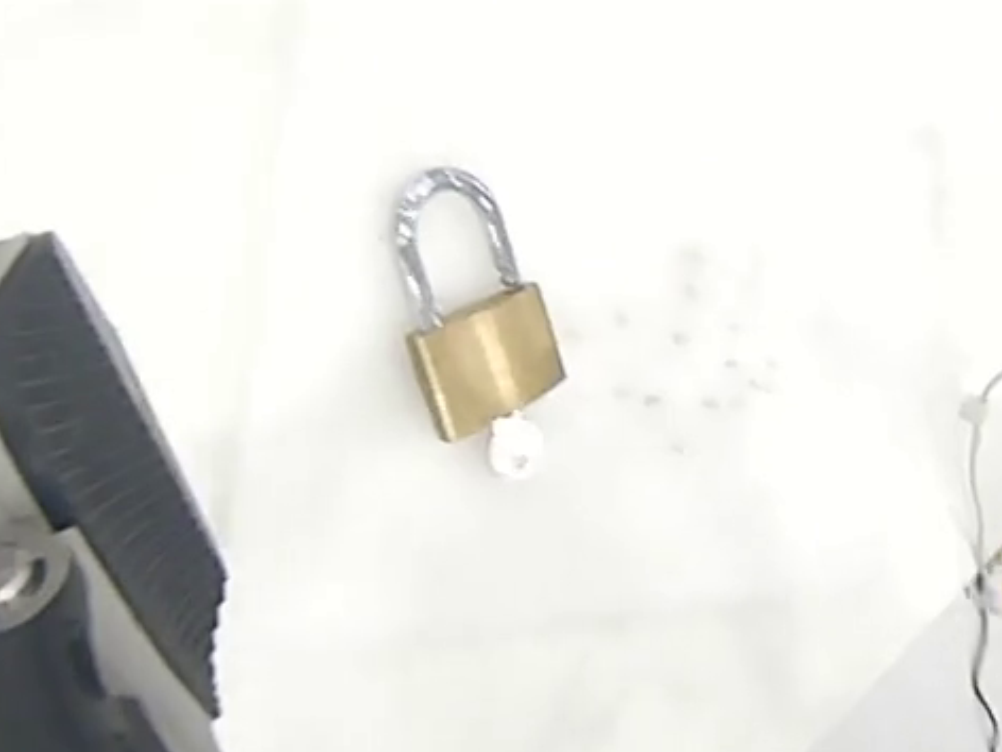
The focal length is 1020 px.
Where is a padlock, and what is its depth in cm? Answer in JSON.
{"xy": [489, 357], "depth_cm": 30.2}
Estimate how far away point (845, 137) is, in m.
0.431
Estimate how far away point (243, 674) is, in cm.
26.9
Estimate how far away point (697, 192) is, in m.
0.374
